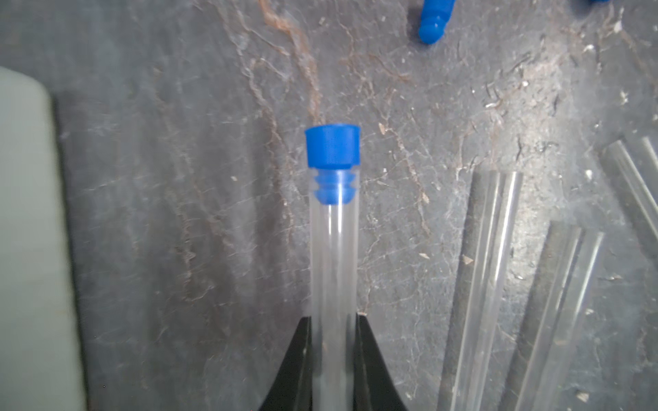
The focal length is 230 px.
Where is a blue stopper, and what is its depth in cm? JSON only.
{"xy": [433, 16], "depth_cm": 12.4}
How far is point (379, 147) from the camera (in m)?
0.140
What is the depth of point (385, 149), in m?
0.140
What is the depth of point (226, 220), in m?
0.160
